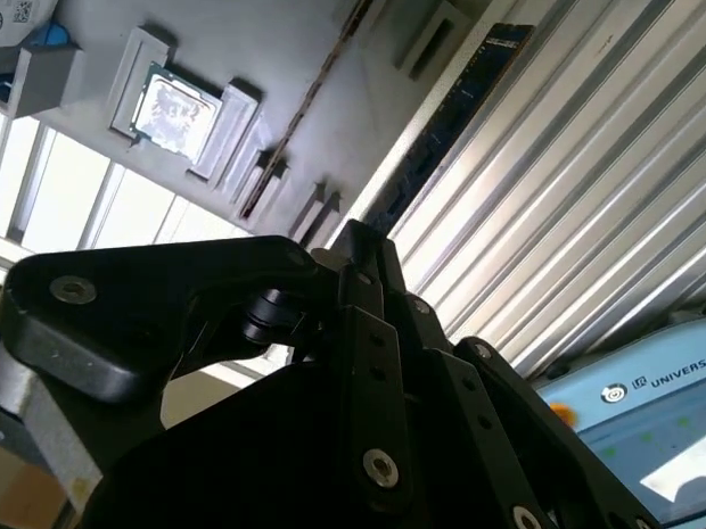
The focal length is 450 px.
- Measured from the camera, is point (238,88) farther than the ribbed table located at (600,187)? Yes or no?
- No
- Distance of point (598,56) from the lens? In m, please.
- Roughly 0.235 meters
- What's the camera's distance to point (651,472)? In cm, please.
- Roughly 35.4 centimeters
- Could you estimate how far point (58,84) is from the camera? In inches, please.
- Roughly 8.6 inches
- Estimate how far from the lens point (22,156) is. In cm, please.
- Roughly 25.3 centimeters
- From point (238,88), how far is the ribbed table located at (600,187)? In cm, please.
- Roughly 21.6 centimeters
